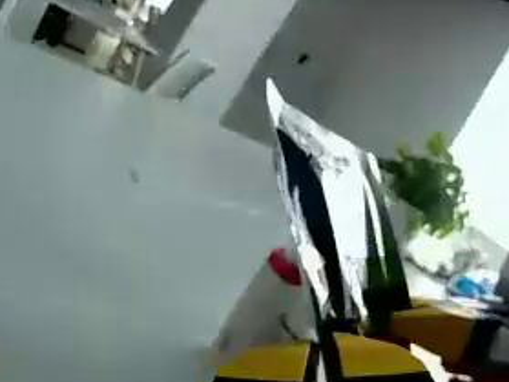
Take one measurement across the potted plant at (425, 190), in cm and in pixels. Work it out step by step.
Actual span: about 28.5 cm
Edge pixels: (417, 153), (437, 237)
Apparent span = sqrt((437 - 417)^2 + (237 - 153)^2) = 86 px
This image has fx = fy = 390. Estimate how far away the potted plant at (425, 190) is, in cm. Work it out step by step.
Depth = focal length * actual span / apparent span = 390 * 28.5 / 86 = 129.2 cm
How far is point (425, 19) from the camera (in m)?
3.078
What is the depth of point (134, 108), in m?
0.897
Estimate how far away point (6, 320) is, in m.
0.204
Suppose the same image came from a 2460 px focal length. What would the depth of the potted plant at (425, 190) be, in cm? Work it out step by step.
Depth = focal length * actual span / apparent span = 2460 * 28.5 / 86 = 815.2 cm
